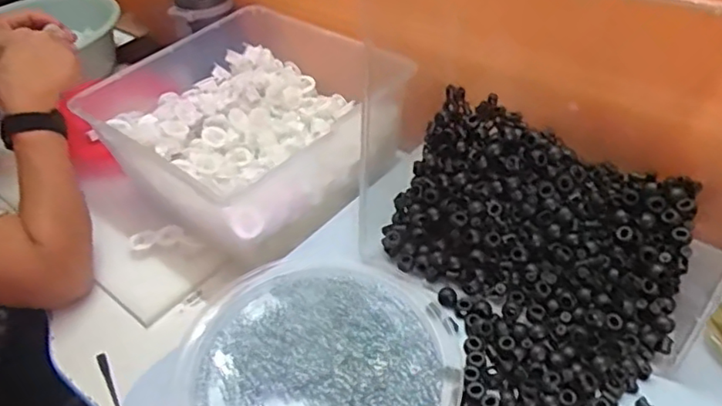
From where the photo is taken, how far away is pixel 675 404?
18.51 inches

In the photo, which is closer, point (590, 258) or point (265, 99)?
point (590, 258)

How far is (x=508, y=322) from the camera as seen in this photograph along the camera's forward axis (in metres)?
0.53

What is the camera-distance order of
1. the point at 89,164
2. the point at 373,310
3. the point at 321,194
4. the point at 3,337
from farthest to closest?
the point at 89,164 > the point at 3,337 > the point at 321,194 > the point at 373,310

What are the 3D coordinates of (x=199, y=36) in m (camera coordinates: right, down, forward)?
(-0.221, -0.228, 0.825)

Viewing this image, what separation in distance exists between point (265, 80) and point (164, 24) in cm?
54.3

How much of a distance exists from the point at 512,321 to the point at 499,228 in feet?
0.30

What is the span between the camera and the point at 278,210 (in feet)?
2.13

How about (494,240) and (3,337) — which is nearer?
(494,240)

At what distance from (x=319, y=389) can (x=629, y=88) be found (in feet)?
1.37

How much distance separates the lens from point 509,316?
528 millimetres

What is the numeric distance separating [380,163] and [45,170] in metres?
0.40

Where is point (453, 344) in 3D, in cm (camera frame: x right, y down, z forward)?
(8.2, 12.5, 52.1)

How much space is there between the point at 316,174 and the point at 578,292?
0.986ft

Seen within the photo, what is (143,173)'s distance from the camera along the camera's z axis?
73.9 cm

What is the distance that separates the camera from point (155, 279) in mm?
697

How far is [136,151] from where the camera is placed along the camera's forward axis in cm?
68.3

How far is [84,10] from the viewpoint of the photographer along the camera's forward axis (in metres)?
1.19

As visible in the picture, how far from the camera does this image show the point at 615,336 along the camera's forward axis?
49.6 cm

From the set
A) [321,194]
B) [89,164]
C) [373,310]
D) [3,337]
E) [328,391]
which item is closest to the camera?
[328,391]

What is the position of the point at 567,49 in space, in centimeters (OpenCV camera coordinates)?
(21.5, -15.9, 61.5)

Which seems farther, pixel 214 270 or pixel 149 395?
pixel 214 270

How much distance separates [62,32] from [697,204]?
794 millimetres
